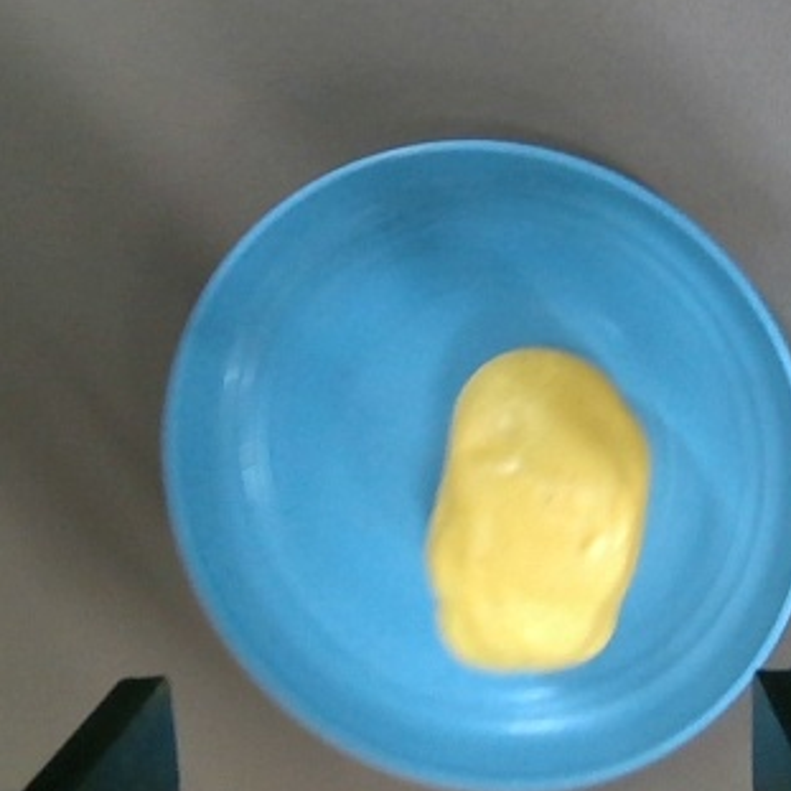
narrower than 8cm, the plate near 441,255?
A: No
B: Yes
=> A
Please report the distance between the lens and the plate near 441,255.
A: 52.5cm
B: 29.3cm
=> B
